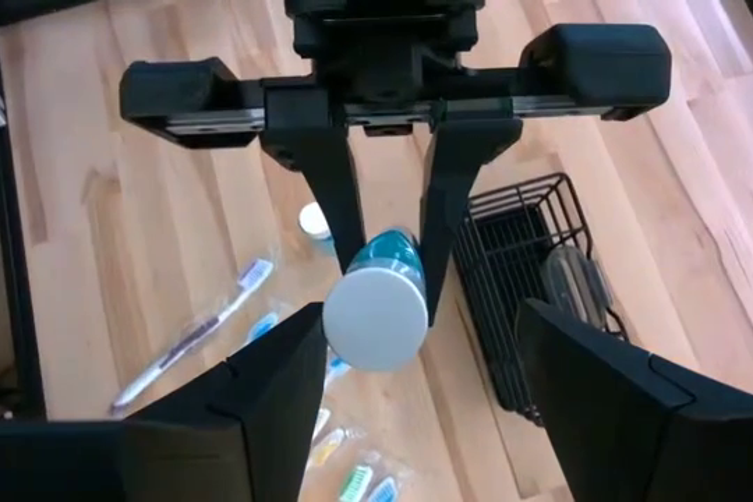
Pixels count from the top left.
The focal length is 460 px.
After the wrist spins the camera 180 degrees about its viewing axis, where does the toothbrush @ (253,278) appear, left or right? right
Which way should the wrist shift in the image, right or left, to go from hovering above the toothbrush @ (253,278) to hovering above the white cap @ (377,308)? right
